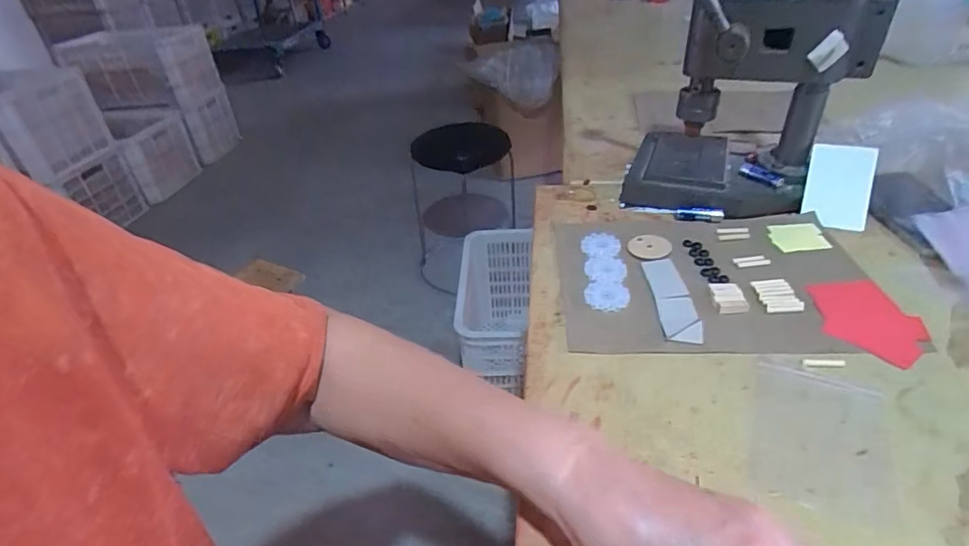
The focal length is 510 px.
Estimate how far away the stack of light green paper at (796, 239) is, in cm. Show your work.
Edge pixels: (770, 239), (824, 236)
Physical size ≈ 5.6 cm
Size in pixels = √((824 − 770)² + (239 − 236)²) = 54 px
Distance from the camera = focal length × physical size / size in pixels = 510 × 5.6 / 54 = 52.9 cm
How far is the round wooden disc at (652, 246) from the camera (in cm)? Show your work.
Edge pixels: (626, 248), (672, 248)
Physical size ≈ 4.7 cm
Size in pixels = 672 − 626 = 46 px
Distance from the camera = focal length × physical size / size in pixels = 510 × 4.7 / 46 = 52.1 cm
